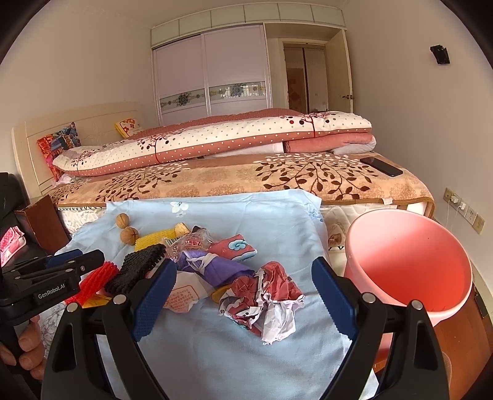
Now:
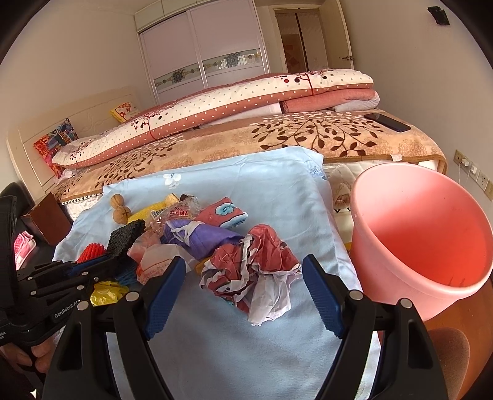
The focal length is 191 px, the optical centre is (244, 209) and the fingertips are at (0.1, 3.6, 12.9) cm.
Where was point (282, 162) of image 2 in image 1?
[284, 203]
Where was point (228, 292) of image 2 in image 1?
[246, 316]
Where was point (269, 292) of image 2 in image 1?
[277, 317]
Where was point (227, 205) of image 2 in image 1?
[239, 241]
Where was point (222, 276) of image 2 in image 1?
[242, 302]
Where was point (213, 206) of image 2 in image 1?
[227, 241]
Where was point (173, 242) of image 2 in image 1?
[188, 270]
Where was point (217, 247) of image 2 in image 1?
[234, 278]
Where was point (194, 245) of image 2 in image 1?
[209, 274]
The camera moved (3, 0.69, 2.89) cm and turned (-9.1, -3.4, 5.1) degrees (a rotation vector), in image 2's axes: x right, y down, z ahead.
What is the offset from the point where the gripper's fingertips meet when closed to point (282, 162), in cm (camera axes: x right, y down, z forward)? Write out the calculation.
Same point in image 1: (284, 203)
Lens distortion: small
Corrected for the turn = (284, 203) rotated by (9.1, 3.4, -5.1) degrees = (295, 168)
Shift in x = 295 - 282 = 13 px
Pixels from centre = 295 - 244 = 51 px
Depth = (focal length * move right - pixels from centre * move ahead) / shift = (191 * 3 - 51 * 2.89) / 13 = (573 - 147.39) / 13 = 425.61 / 13 = 32.7 cm
Right of the camera ~ 6.6 cm
Down from the camera ~ -8.3 cm
From the fingertips = (right, down, depth) - fingertips = (6.6, -8.3, 32.7) - (0.1, 3.6, 12.9) = (6.5, -11.9, 19.8) cm
Would closing now pinch that exact spot? no
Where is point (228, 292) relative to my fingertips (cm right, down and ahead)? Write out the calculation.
Same point in image 1: (246, 316)
Lens distortion: noticeable, but triangulation still works here
Corrected for the turn = (246, 316) rotated by (9.1, 3.4, -5.1) degrees = (264, 278)
Shift in x = 264 - 228 = 36 px
Pixels from centre = 264 - 244 = 20 px
Depth = (focal length * move right - pixels from centre * move ahead) / shift = (191 * 3 - 20 * 2.89) / 36 = (573 - 57.8) / 36 = 515.2 / 36 = 14.3 cm
Right of the camera ~ -1.3 cm
Down from the camera ~ 6.8 cm
From the fingertips = (right, down, depth) - fingertips = (-1.3, 6.8, 14.3) - (0.1, 3.6, 12.9) = (-1.4, 3.2, 1.4) cm
Would closing now pinch that exact spot? no
